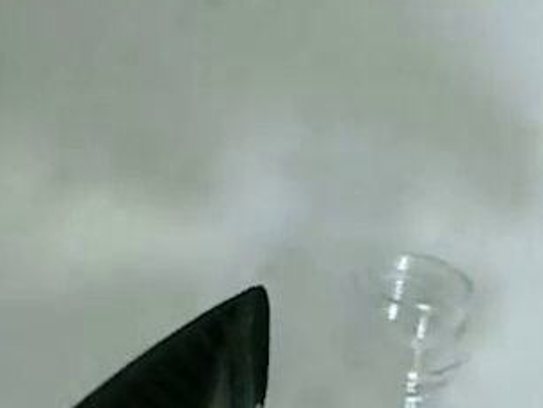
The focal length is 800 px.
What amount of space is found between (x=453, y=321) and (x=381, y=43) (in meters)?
0.055

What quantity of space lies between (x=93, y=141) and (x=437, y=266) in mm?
67

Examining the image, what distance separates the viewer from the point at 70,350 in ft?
0.528

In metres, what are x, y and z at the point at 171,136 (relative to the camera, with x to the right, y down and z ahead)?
(-0.018, -0.012, 0.145)

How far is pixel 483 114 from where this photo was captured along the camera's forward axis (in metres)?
0.140

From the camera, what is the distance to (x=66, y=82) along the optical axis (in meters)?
0.143

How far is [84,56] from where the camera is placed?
5.58 inches

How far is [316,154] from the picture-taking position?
14.4cm

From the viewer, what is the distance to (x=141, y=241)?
0.152 m

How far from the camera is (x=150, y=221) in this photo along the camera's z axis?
15.1 cm

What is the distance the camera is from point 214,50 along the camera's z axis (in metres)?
0.140

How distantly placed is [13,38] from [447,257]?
86 mm

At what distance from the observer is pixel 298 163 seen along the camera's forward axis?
0.145m

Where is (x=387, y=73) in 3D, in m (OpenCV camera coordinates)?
(0.020, -0.022, 0.139)

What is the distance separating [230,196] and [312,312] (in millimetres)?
28

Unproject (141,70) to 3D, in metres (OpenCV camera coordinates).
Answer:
(-0.022, -0.023, 0.142)

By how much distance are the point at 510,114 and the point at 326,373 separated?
0.202 feet

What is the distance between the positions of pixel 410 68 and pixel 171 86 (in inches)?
1.63
